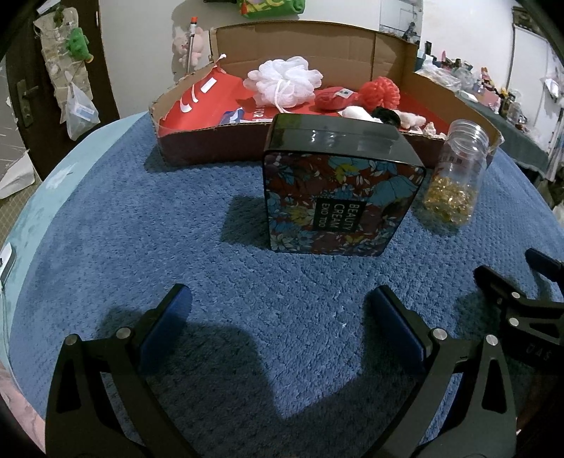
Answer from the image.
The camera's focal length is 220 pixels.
3D distance between the blue mat @ 141,218 and the soft white pouf @ 284,86	0.209 m
camera range to the soft white pouf @ 284,86	0.221 m
farther one between the floral tin @ 338,207 and the blue mat @ 141,218	the blue mat
larger camera distance point 224,134 or point 353,240	point 224,134
farther from lens, point 235,323 or point 307,95	point 307,95
